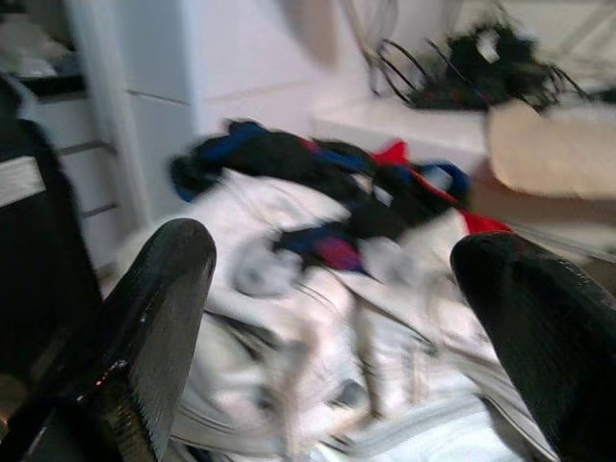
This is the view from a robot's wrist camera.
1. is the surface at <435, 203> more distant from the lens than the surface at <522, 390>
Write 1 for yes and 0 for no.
1
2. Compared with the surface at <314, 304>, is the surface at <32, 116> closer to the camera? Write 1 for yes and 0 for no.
0
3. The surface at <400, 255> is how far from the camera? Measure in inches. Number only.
10.9
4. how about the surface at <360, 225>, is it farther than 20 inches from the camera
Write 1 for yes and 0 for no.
0
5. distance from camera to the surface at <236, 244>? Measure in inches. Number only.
10.9
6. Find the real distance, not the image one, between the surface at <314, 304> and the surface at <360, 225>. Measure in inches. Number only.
2.7
